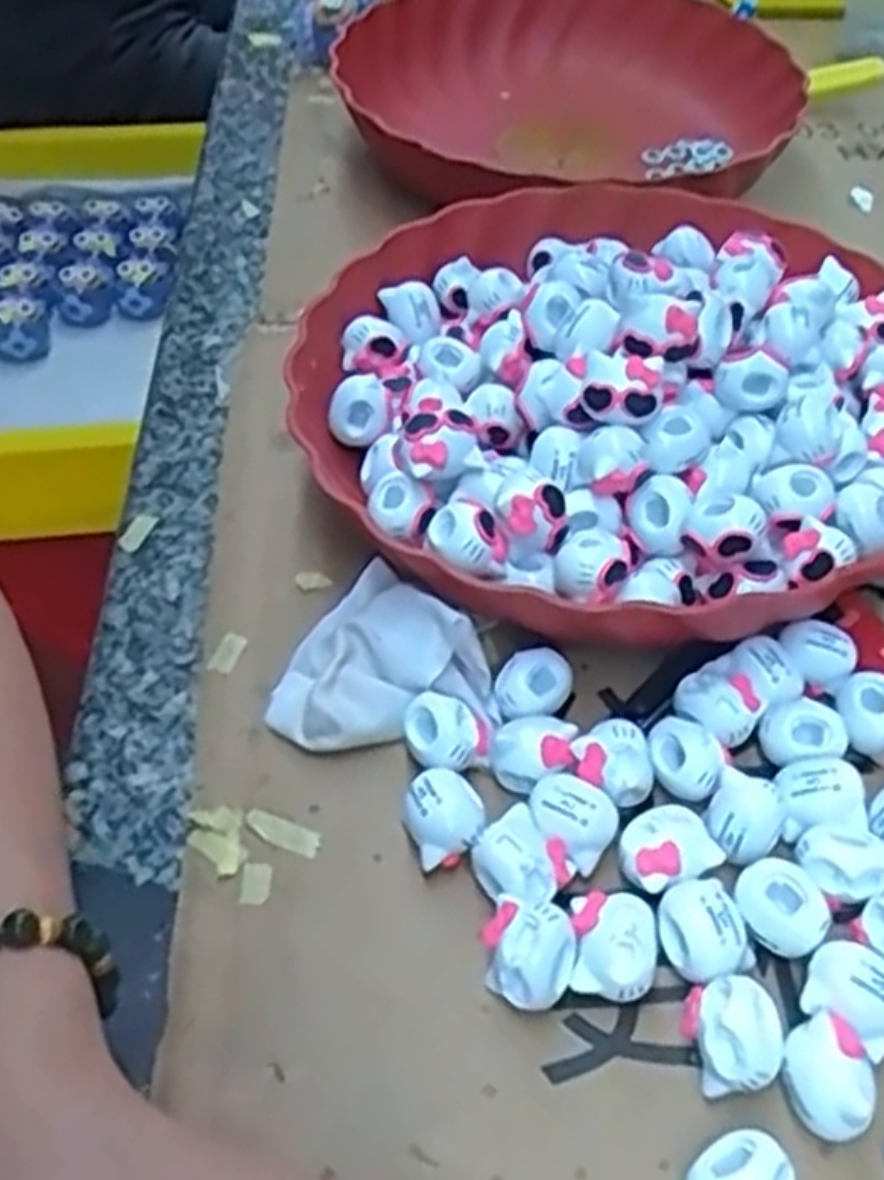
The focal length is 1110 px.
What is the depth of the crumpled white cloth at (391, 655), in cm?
33.7
